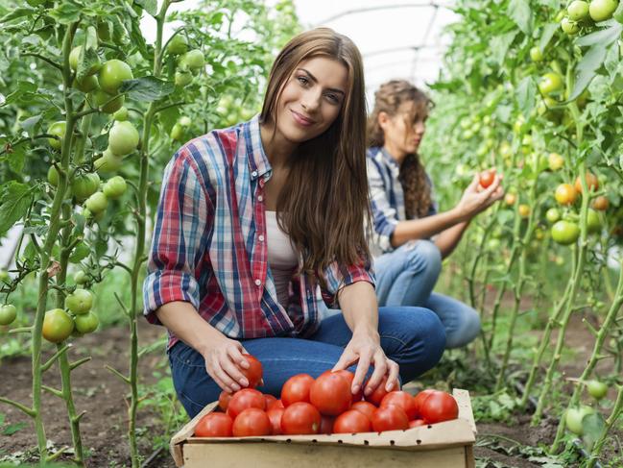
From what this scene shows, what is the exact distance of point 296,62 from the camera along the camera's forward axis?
5.77 feet

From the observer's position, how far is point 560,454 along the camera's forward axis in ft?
6.91

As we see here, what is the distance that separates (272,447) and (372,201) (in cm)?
171

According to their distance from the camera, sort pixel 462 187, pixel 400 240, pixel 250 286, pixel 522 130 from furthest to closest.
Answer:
pixel 462 187 → pixel 400 240 → pixel 522 130 → pixel 250 286

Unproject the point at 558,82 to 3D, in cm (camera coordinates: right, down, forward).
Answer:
(77, -47, 221)

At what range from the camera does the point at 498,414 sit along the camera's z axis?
2.52 m

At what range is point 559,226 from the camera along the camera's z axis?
217 cm

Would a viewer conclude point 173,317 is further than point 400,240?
No

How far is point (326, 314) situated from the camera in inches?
96.7

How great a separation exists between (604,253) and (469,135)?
102 cm

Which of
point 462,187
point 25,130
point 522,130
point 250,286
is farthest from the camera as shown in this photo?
point 462,187

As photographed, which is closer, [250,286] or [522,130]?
[250,286]

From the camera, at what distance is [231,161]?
179cm

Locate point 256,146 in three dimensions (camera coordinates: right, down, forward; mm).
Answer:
(-141, -225, 1823)

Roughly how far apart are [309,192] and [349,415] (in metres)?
0.75

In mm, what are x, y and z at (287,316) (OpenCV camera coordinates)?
(-61, 210, 1806)

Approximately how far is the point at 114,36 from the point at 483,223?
3627mm

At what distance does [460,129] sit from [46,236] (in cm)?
310

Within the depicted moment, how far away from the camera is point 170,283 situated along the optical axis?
1.60 meters

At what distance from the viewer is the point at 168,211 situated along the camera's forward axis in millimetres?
1653

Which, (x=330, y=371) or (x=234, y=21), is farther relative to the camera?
(x=234, y=21)

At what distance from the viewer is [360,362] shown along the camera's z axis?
4.99 ft

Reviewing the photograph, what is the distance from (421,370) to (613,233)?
1.38 m
